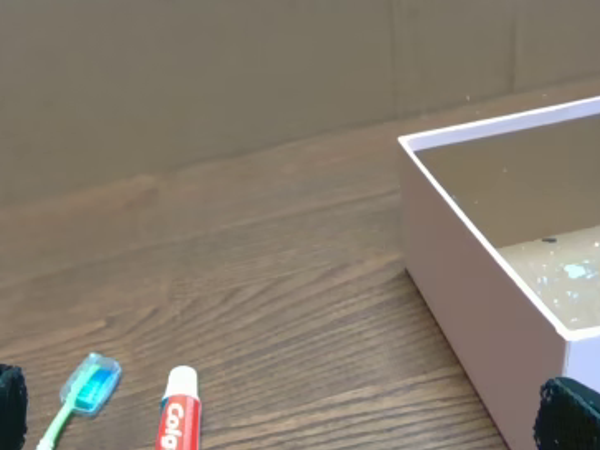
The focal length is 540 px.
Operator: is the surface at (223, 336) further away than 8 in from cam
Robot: yep
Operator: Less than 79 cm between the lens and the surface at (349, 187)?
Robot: yep
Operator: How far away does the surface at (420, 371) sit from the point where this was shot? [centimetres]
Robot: Approximately 31.3 cm.
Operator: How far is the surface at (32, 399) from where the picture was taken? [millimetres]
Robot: Around 338 mm.
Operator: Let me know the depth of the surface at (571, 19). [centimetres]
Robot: Somewhere near 61.4 cm.
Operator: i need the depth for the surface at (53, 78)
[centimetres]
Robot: Roughly 53.1 cm.
